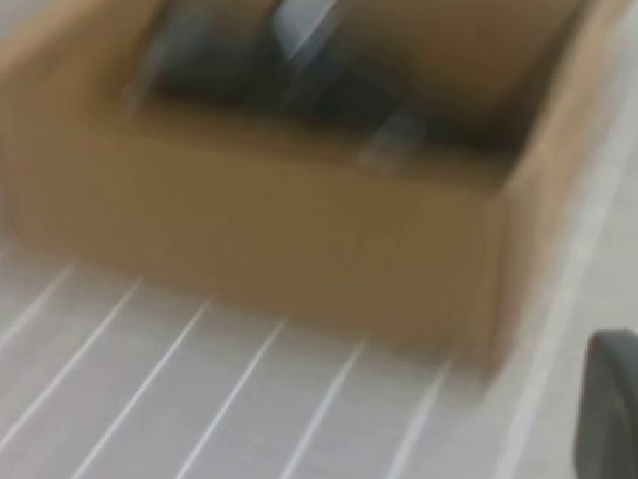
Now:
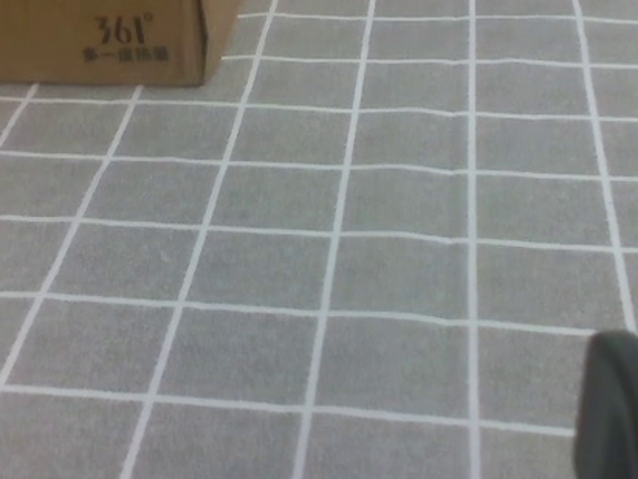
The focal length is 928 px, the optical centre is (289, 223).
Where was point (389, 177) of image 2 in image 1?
out of view
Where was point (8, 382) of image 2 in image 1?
out of view
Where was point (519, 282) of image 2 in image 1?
out of view
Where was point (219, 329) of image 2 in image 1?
out of view
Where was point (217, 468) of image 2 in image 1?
out of view
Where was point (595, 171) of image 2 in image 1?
out of view
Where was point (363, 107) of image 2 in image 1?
hidden
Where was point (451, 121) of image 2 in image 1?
out of view
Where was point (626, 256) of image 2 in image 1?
out of view
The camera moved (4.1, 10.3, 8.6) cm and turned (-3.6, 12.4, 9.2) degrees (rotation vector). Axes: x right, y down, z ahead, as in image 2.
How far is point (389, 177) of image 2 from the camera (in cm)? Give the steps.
Match in image 1: out of view, so can't triangulate
Depth ≈ 35.9 cm
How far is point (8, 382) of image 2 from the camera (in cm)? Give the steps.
Match in image 1: out of view, so can't triangulate
Depth ≈ 29.2 cm
